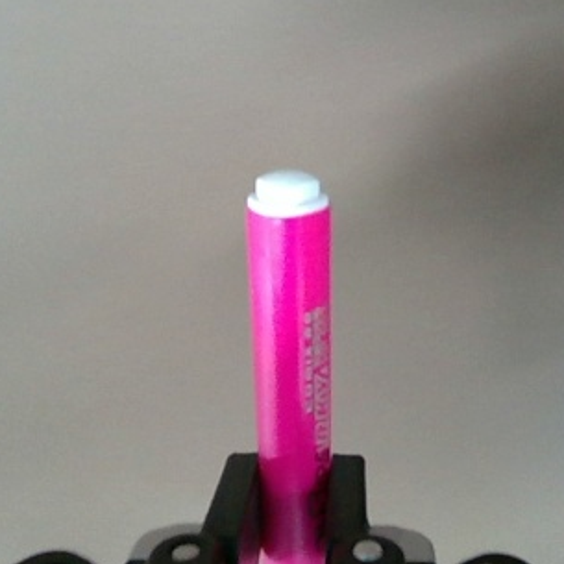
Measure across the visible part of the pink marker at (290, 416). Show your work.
True size ≈ 1.4 cm
Edges: (257, 416), (330, 416)
Size in pixels = 330 − 257 = 73 px
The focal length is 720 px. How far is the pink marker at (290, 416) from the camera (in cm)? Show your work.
Depth = focal length × true size / size in pixels = 720 × 1.4 / 73 = 13.8 cm
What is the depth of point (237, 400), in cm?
32.7
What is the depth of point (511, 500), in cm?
33.2
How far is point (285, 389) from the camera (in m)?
0.14
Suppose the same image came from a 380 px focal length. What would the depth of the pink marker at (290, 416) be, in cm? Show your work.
Depth = focal length × true size / size in pixels = 380 × 1.4 / 73 = 7.3 cm
